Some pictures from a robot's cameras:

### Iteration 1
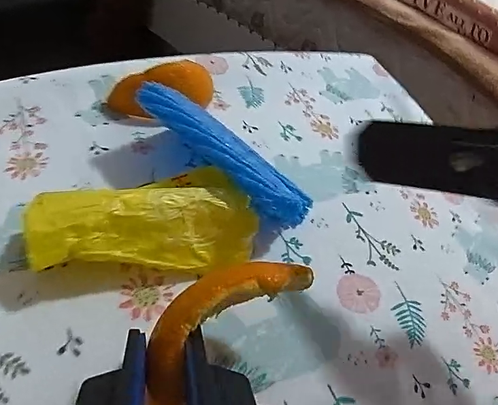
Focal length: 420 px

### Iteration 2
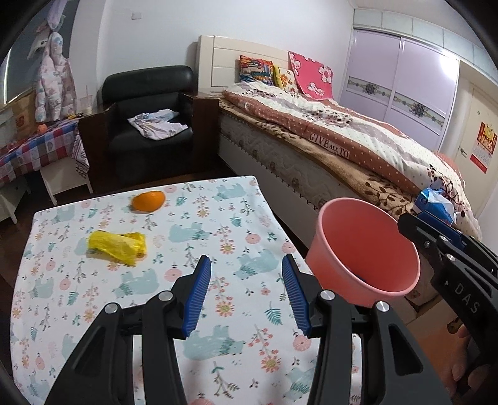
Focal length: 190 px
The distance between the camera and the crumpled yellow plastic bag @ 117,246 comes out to 21.9cm.
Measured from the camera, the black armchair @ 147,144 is 97.3cm away.
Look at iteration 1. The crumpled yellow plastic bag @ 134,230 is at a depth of 15.0cm.
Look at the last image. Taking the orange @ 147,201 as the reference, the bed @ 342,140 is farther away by 28.1cm.
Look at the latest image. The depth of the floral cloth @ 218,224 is 30.5cm.
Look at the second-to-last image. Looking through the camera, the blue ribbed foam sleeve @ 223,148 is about 17.4cm away.
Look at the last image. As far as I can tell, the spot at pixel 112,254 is 21.6cm from the camera.
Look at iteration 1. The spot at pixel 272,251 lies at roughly 18.6cm from the camera.
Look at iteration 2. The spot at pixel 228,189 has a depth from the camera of 37.4cm.
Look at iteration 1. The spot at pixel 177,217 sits 15.8cm from the camera.
